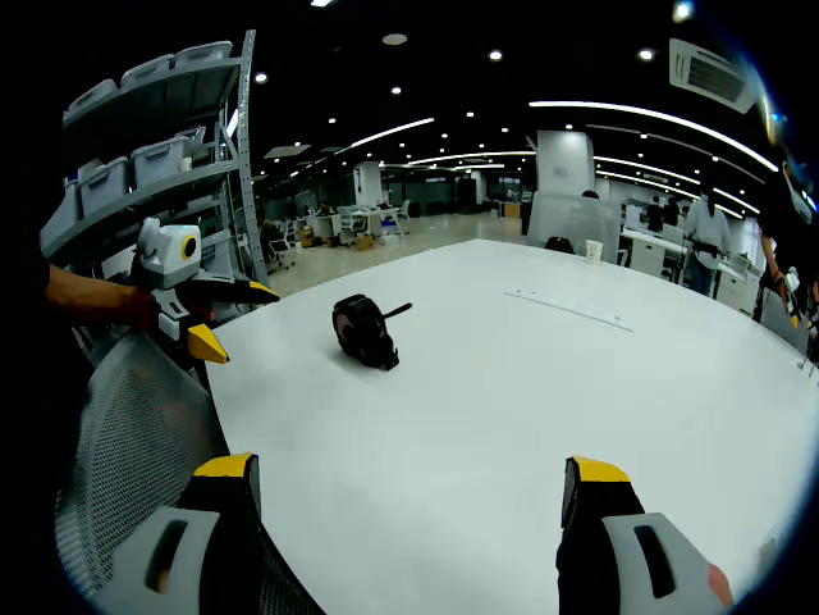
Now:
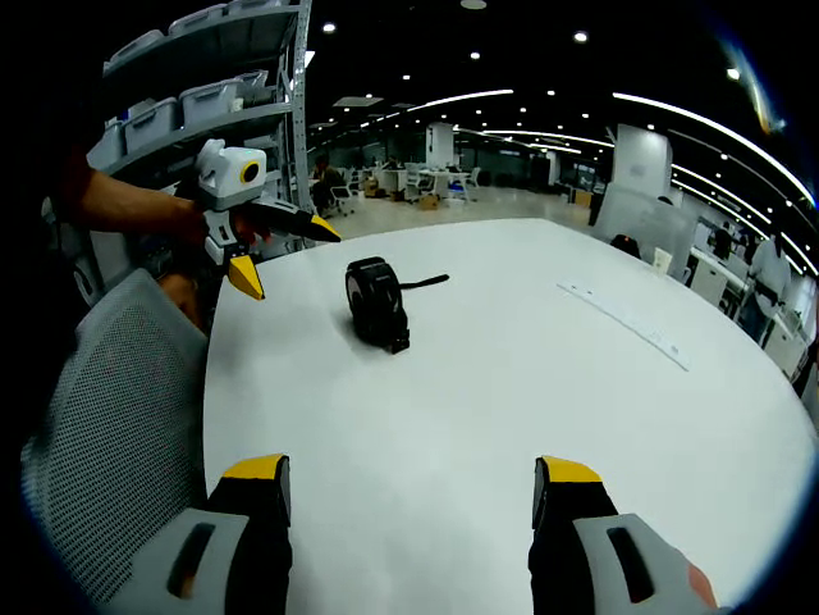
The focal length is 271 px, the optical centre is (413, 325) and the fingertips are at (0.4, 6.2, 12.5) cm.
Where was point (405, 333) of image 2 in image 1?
[394, 352]
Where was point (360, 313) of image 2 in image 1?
[352, 343]
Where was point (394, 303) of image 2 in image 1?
[381, 329]
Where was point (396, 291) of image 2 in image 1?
[381, 319]
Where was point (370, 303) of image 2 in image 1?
[361, 332]
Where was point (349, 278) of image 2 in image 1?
[338, 315]
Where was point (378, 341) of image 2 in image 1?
[372, 363]
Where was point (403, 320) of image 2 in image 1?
[390, 343]
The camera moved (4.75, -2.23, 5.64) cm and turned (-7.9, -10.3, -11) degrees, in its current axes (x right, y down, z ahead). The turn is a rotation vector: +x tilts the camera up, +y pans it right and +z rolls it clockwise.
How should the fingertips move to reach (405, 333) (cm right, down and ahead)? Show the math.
Match in image 1: (394, 352)
Lens distortion: small
Corrected for the turn = (394, 352) rotated by (7.9, 10.3, 11) degrees = (441, 315)
Parallax in x = 441 − 405 = 36 px
Pixels from centre = 441 − 413 = 28 px
Depth = (focal length × move right − pixels from centre × move ahead) ÷ parallax = (271 × 4.75 − 28 × 5.64) ÷ 36 = (1287.25 − 157.92) ÷ 36 = 1129.33 ÷ 36 = 31.4 cm
Right of the camera = (x − centre x) × depth ÷ focal length = (405 − 413) × 31.4 ÷ 271 = -0.9 cm
Down from the camera = (y − centre y) × depth ÷ focal length = (333 − 325) × 31.4 ÷ 271 = 0.9 cm
Offset = (right, down, depth) − fingertips = (-0.9, 0.9, 31.4) − (0.4, 6.2, 12.5) = (-1.3, -5.3, 18.9) cm
Between the fingers? no
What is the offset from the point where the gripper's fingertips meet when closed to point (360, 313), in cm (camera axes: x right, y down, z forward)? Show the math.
Match in image 1: (352, 343)
Lens distortion: small
Corrected for the turn = (352, 343) rotated by (7.9, 10.3, 11) degrees = (403, 299)
Parallax in x = 403 − 360 = 43 px
Pixels from centre = 403 − 413 = -10 px
Depth = (focal length × move right − pixels from centre × move ahead) ÷ parallax = (271 × 4.75 − (-10) × 5.64) ÷ 43 = (1287.25 − (-56.4)) ÷ 43 = 1343.65 ÷ 43 = 31.2 cm
Right of the camera ≈ -6.3 cm
Down from the camera ≈ -1.5 cm
Offset = (right, down, depth) − fingertips = (-6.3, -1.5, 31.2) − (0.4, 6.2, 12.5) = (-6.7, -7.7, 18.7) cm
Between the fingers? no
